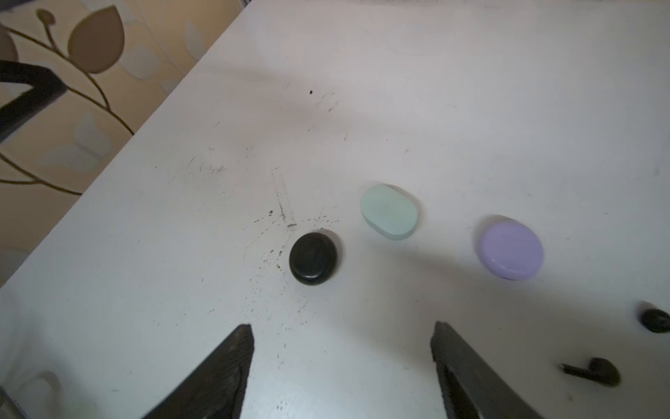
Q1. Along the line the hand is pointing, how far ahead of the fingertips does the black case at column 314, row 258 lie?
A1. 0.120 m

Q2. Is the mint case at column 389, row 212 less than 0.25 m from where the fingers end? True or false?
A2. true

Q3. The gripper needs to line up with the lilac case at column 509, row 250; what side-to-side move does that take?
A3. right by 0.144 m

Q4. Still short of the lilac case at column 509, row 250 after the jaws advance 0.2 m straight ahead? True or false?
A4. false

Q5. Are you pointing at the black case at column 314, row 258 closely enough that the miss is under 0.03 m? True or false?
A5. false

